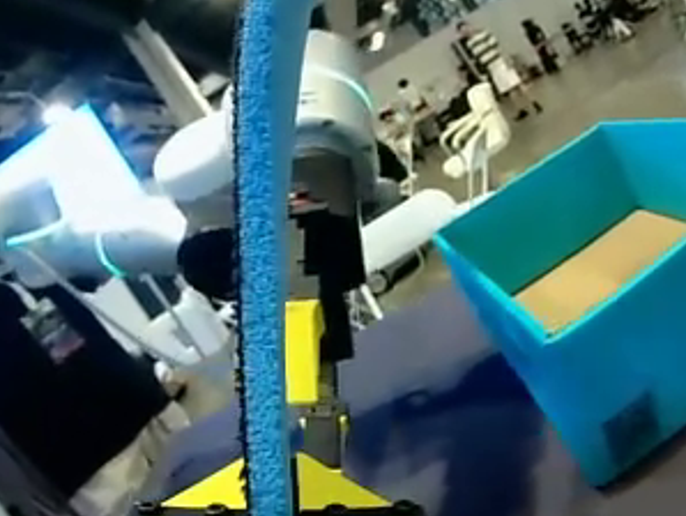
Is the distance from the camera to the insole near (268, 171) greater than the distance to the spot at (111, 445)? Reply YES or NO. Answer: NO
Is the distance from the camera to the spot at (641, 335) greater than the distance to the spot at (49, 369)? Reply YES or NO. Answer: NO
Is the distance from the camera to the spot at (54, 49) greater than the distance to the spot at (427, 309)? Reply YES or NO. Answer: YES
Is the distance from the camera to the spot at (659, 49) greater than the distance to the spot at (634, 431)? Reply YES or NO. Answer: YES
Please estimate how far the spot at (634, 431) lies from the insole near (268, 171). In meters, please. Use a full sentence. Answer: The spot at (634, 431) and the insole near (268, 171) are 0.330 m apart.
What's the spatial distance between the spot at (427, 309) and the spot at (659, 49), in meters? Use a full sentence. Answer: The distance of the spot at (427, 309) from the spot at (659, 49) is about 5.715 m.
